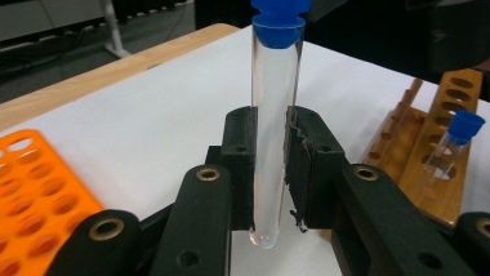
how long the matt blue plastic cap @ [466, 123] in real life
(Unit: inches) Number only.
0.8
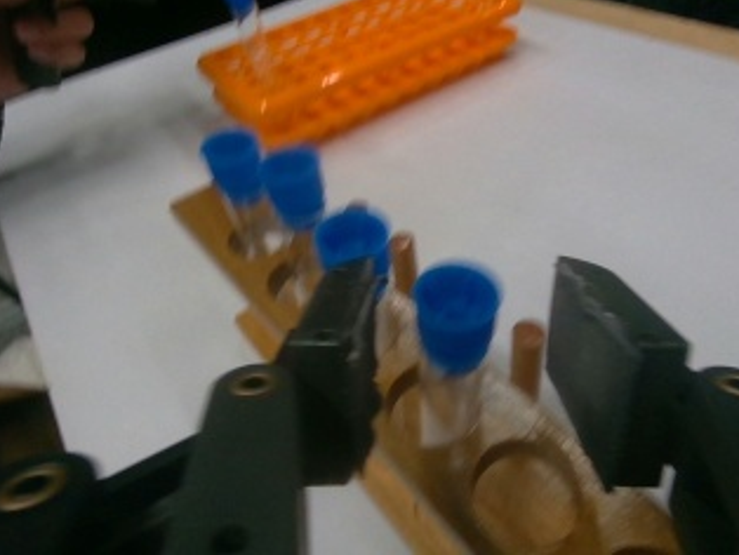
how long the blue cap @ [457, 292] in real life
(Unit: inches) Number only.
0.8
